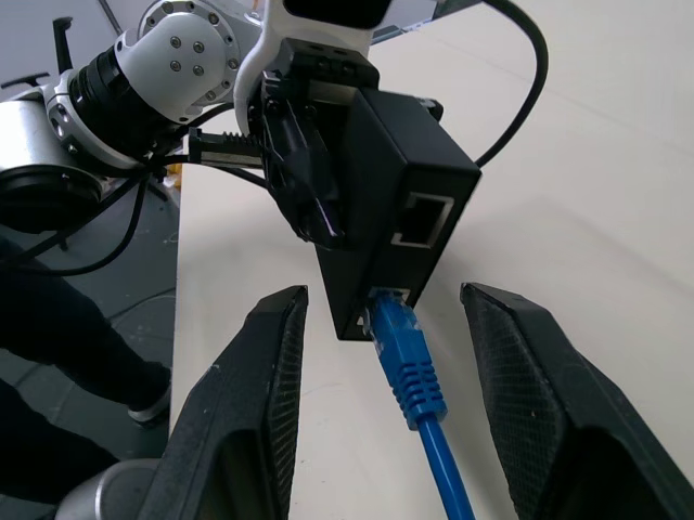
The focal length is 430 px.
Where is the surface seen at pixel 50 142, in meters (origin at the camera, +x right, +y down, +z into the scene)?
(-0.165, -0.067, 0.240)

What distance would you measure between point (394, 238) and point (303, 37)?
10.4cm

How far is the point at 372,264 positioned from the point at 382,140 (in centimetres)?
3.0

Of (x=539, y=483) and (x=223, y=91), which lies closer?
(x=539, y=483)

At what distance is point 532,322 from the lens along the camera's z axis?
0.246 ft

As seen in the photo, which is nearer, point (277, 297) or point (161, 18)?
point (277, 297)

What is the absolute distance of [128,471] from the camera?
375 millimetres

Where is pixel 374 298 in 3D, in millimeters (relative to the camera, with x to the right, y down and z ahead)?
(9, 10, 116)

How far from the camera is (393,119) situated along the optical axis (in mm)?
106

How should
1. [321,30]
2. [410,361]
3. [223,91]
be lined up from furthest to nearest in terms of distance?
[223,91], [321,30], [410,361]

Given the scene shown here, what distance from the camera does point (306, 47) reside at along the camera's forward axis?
0.510 ft

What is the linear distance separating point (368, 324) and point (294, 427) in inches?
1.71

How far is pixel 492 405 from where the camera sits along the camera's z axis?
87 millimetres

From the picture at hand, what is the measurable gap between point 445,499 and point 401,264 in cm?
5.3

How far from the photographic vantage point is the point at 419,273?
110mm

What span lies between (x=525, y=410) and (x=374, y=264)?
0.051m

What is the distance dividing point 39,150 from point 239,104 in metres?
0.138

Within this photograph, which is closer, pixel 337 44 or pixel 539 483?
pixel 539 483

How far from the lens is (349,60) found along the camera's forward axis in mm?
156

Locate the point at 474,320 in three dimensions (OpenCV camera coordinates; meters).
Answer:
(0.034, 0.015, 0.109)

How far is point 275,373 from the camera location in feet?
0.215

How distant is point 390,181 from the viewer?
0.312 ft

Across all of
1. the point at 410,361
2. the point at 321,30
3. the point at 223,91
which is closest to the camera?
the point at 410,361
